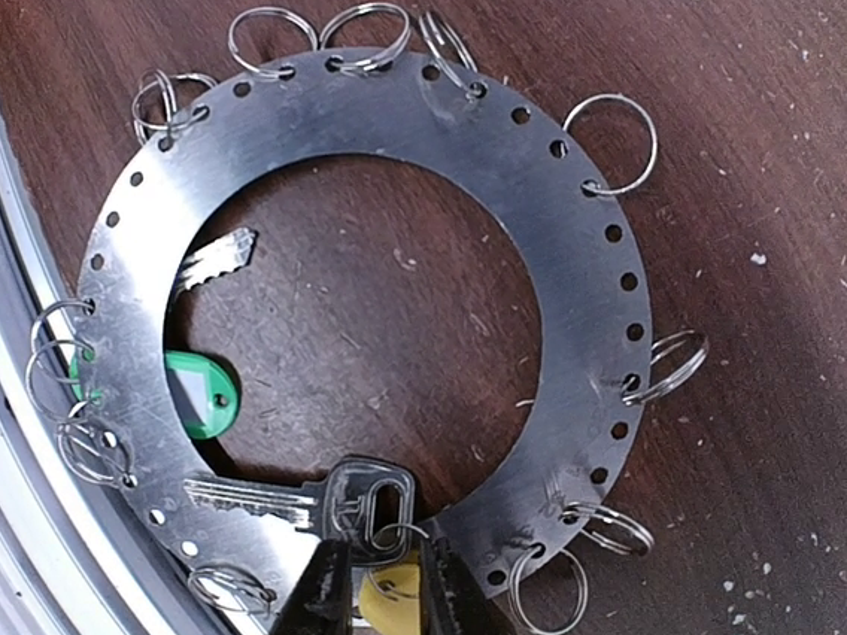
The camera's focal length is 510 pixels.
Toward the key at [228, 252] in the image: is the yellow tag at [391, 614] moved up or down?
Up
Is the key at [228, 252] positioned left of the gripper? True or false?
True
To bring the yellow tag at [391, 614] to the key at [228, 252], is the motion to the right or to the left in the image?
Left
